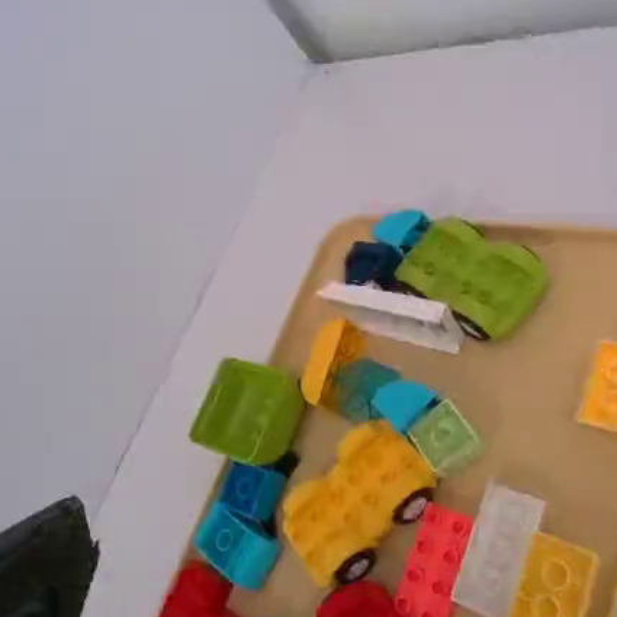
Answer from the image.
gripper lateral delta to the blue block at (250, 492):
Left 0.071 m
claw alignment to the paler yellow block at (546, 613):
Right 0.088 m and down 0.167 m
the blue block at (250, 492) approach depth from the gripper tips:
0.213 m
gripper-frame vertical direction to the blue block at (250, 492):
Down
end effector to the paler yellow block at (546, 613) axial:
0.107 m
